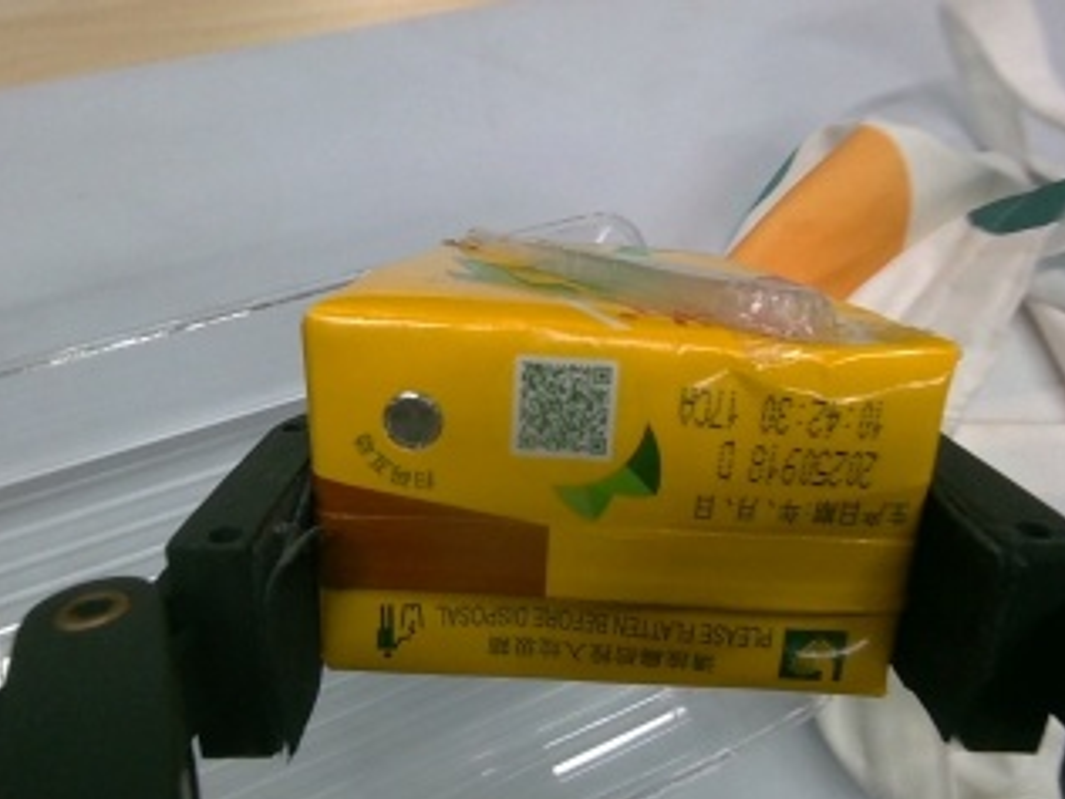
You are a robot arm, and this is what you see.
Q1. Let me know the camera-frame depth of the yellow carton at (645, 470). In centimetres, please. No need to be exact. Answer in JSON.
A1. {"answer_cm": 8}

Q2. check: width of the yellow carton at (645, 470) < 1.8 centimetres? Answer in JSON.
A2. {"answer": false}

